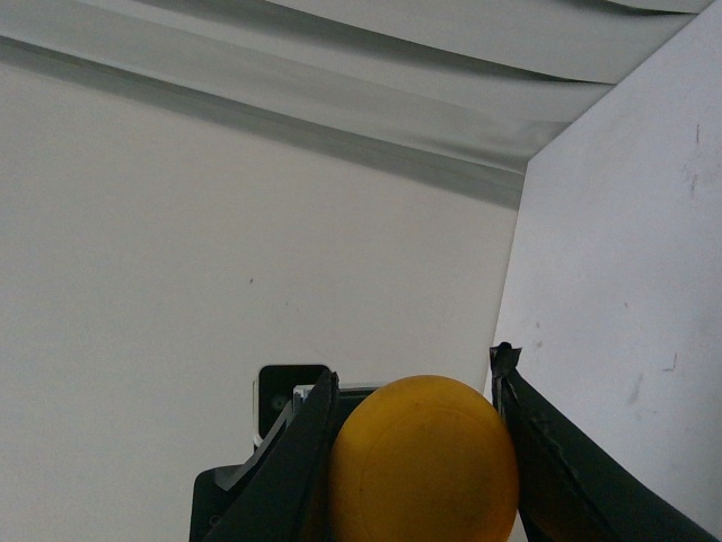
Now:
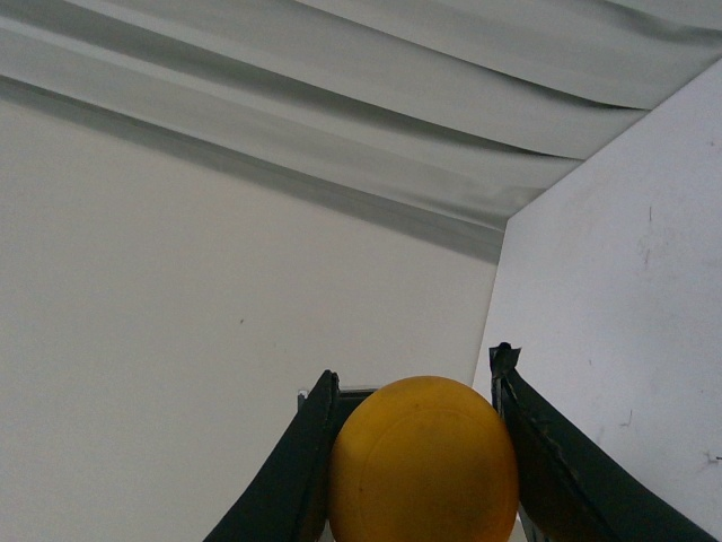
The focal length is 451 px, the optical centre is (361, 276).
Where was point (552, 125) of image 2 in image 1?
[580, 43]
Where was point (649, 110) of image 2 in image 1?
[695, 13]
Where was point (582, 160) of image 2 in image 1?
[613, 85]
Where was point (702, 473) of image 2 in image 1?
out of view
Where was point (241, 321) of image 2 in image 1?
[251, 281]
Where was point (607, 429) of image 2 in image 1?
[647, 375]
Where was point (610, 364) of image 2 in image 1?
[650, 305]
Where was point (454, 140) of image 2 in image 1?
[468, 70]
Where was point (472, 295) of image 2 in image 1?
[491, 243]
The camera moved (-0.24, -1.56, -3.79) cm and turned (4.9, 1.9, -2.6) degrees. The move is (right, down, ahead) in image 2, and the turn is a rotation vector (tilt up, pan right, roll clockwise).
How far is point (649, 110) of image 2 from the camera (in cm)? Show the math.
Same point in image 1: (695, 13)
Lens distortion: small
Corrected for the turn = (695, 13) rotated by (-4.9, -1.9, 2.6) degrees = (669, 81)
Shift in y = 81 − 110 = -29 px
Pixels from centre = 81 − 276 = -195 px
Depth = (focal length × move down − pixels from centre × move ahead) ÷ shift = (451 × (-1.56) − (-195) × (-3.79)) ÷ (-29) = (-703.56 − 739.05) ÷ (-29) = -1442.61 ÷ (-29) = 49.7 cm
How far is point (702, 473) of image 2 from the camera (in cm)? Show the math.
Same point in image 1: out of view, so can't triangulate
Depth by eye ≈ 31.9 cm
